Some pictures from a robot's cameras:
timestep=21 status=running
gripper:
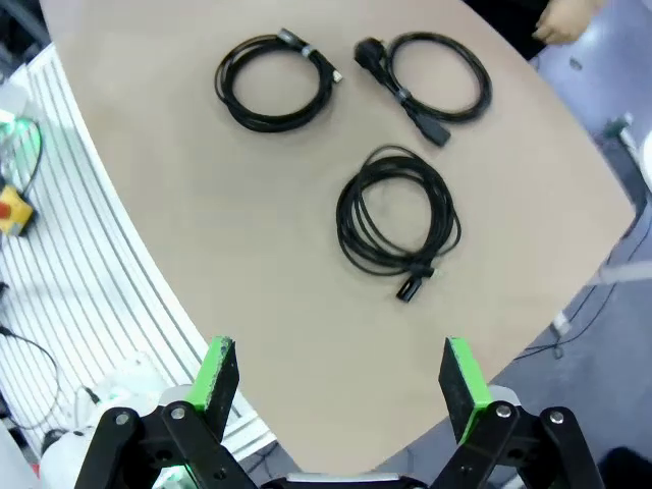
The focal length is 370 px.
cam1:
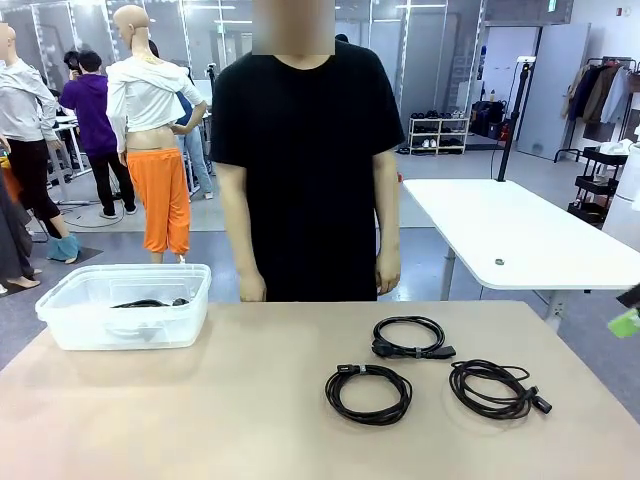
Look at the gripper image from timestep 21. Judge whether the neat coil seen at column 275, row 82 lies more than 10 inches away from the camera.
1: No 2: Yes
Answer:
2
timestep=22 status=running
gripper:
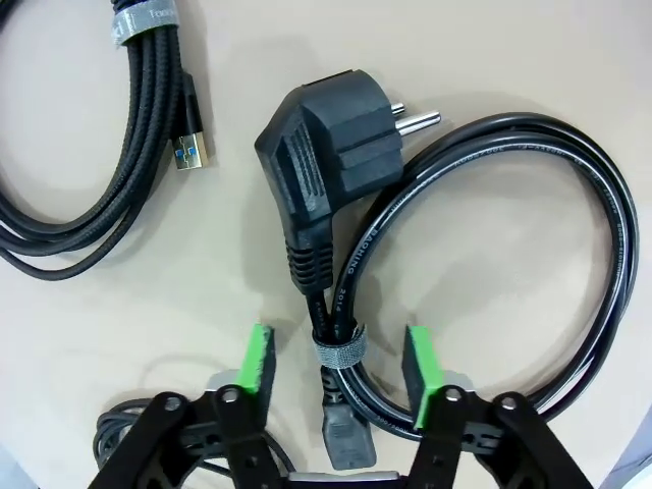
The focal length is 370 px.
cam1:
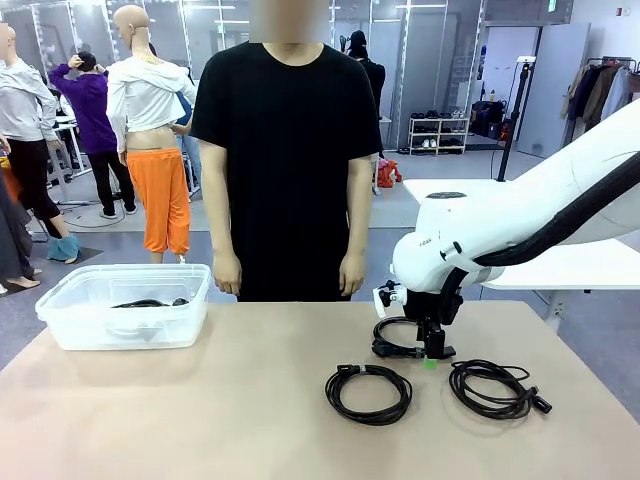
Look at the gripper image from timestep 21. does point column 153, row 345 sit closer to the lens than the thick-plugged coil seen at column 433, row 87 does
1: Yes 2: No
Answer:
2
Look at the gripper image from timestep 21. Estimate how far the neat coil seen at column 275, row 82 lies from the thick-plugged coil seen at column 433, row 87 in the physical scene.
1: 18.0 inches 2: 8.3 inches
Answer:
2
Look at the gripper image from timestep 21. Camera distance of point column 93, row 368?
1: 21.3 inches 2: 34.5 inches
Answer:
1
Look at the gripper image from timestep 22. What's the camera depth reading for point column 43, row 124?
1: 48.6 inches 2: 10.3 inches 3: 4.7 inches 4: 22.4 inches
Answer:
3
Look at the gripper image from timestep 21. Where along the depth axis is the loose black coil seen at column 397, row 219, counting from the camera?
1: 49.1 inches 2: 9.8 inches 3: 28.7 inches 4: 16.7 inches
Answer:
4
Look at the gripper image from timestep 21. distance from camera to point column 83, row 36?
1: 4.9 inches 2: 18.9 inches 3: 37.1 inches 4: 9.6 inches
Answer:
2
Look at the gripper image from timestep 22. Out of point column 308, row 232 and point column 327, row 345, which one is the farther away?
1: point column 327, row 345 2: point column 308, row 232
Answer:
1
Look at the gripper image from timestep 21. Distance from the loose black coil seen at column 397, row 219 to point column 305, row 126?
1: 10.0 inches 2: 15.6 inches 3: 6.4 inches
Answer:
3
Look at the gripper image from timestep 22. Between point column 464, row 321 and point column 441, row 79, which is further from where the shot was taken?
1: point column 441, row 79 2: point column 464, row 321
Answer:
2
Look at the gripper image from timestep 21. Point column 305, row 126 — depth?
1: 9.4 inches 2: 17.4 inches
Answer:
2
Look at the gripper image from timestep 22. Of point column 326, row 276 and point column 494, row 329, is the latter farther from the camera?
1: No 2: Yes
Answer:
2
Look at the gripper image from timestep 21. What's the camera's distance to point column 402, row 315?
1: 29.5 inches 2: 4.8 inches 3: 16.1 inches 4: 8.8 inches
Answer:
3
